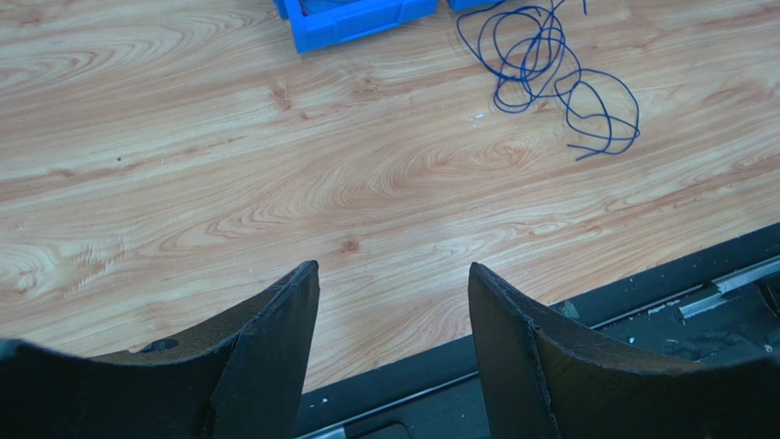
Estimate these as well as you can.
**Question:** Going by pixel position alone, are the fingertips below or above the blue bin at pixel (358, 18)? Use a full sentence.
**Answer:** The fingertips appear below the blue bin at pixel (358, 18) in the camera image.

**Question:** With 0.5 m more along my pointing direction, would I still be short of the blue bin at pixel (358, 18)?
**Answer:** no

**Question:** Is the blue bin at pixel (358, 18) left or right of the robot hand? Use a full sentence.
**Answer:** Relative to the end effector, the blue bin at pixel (358, 18) falls on the left.

